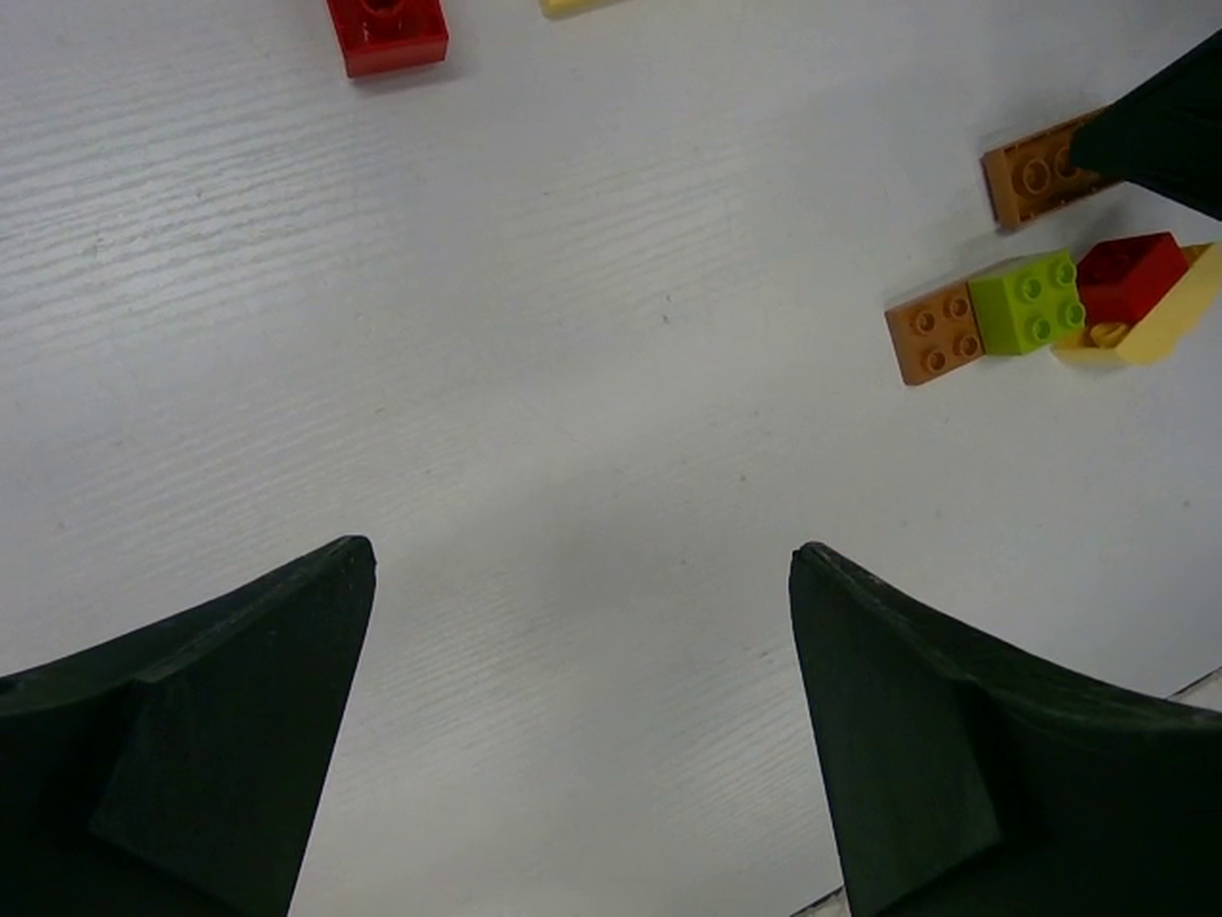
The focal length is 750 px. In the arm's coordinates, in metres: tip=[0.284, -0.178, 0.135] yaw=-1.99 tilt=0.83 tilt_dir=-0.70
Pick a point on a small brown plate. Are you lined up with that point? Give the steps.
Small brown plate: pixel (932, 339)
Going straight down, the gripper lands at: (488, 487)
Gap right in the image ≈ 0.172 m
Gap up in the image ≈ 0.056 m
Image right, in the arm's axes = (cos(yaw), sin(yaw)) = (cos(-1.99), sin(-1.99)) = (-0.407, -0.913)
Image up, in the arm's axes = (-sin(yaw), cos(yaw)) = (0.913, -0.407)
Move = gap right * image right + gap up * image up = 0.172 * (-0.407, -0.913) + 0.056 * (0.913, -0.407) = (-0.019, -0.180) m
New position = tip + move = (0.284, -0.178) + (-0.019, -0.180) = (0.265, -0.358) m
Distance to move = sqrt((-0.019)^2 + (-0.180)^2) = 0.181 m
Lined up (within 0.02 m)? 0.181 >= 0.02, so no
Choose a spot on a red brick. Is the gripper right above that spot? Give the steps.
Red brick: pixel (388, 29)
Going straight down, the gripper lands at: (488, 487)
Gap right in the image ≈ -0.031 m
Gap up in the image ≈ 0.139 m
Image right, in the arm's axes = (cos(yaw), sin(yaw)) = (cos(-1.99), sin(-1.99)) = (-0.407, -0.913)
Image up, in the arm's axes = (-sin(yaw), cos(yaw)) = (0.913, -0.407)
Move = gap right * image right + gap up * image up = -0.031 * (-0.407, -0.913) + 0.139 * (0.913, -0.407) = (0.140, -0.028) m
New position = tip + move = (0.284, -0.178) + (0.140, -0.028) = (0.424, -0.206) m
Distance to move = sqrt(0.140^2 + (-0.028)^2) = 0.143 m
Lined up (within 0.02 m)? 0.143 >= 0.02, so no
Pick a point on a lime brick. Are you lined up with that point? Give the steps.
Lime brick: pixel (1032, 302)
Going straight down, the gripper lands at: (488, 487)
Gap right in the image ≈ 0.194 m
Gap up in the image ≈ 0.068 m
Image right, in the arm's axes = (cos(yaw), sin(yaw)) = (cos(-1.99), sin(-1.99)) = (-0.407, -0.913)
Image up, in the arm's axes = (-sin(yaw), cos(yaw)) = (0.913, -0.407)
Move = gap right * image right + gap up * image up = 0.194 * (-0.407, -0.913) + 0.068 * (0.913, -0.407) = (-0.017, -0.205) m
New position = tip + move = (0.284, -0.178) + (-0.017, -0.205) = (0.267, -0.383) m
Distance to move = sqrt((-0.017)^2 + (-0.205)^2) = 0.206 m
Lined up (within 0.02 m)? 0.206 >= 0.02, so no
